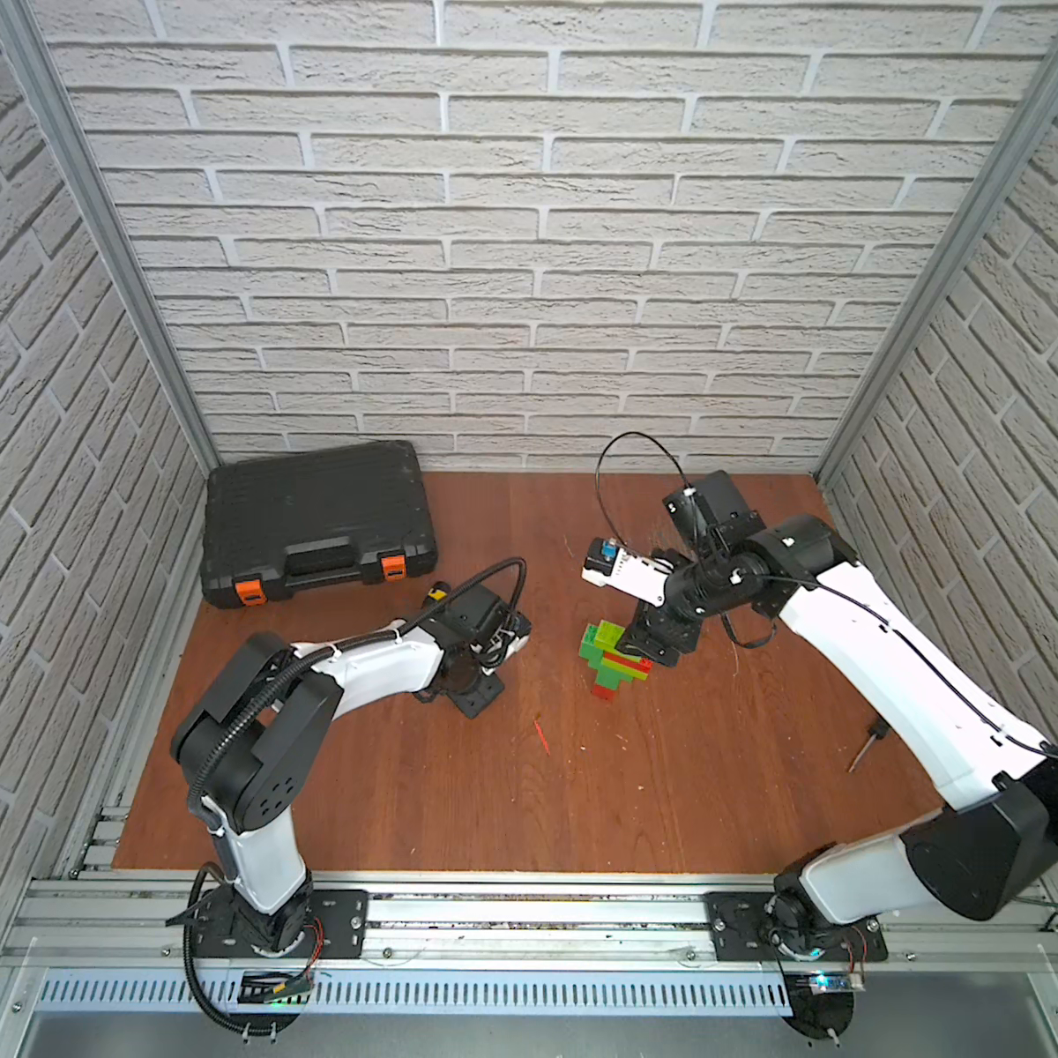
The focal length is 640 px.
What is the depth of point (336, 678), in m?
0.519
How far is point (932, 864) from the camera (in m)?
0.462
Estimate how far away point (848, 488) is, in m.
1.209
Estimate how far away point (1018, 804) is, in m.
0.402
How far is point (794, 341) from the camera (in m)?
1.061
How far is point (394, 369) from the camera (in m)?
1.101
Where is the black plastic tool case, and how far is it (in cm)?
(283, 527), 104.6 cm
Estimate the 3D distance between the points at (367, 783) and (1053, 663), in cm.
86.4
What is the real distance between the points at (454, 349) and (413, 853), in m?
0.762
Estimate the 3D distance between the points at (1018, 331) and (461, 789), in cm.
93.7
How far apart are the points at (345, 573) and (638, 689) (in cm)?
49.2
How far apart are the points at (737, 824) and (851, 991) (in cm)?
19.6
